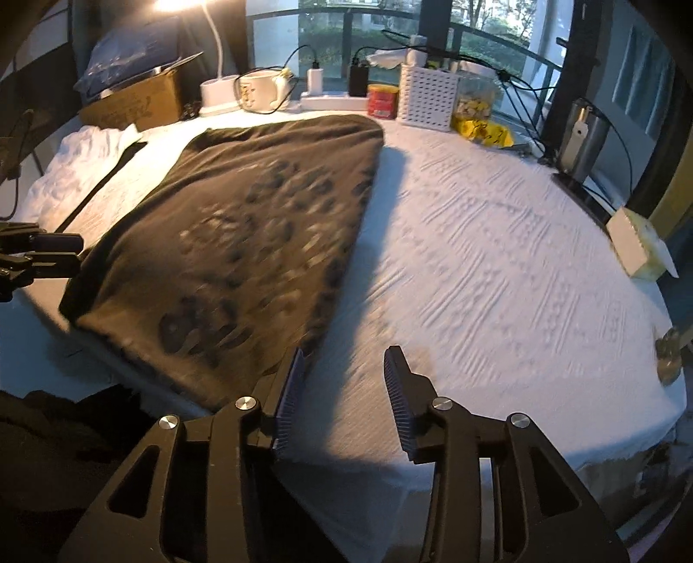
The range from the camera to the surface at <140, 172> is 11.8 in.
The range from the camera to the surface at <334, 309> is 6.9 in.
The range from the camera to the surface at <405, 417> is 3.0 in.
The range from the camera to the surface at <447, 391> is 5.7 in.
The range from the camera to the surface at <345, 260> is 7.5 in.
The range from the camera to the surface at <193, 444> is 2.4 in.
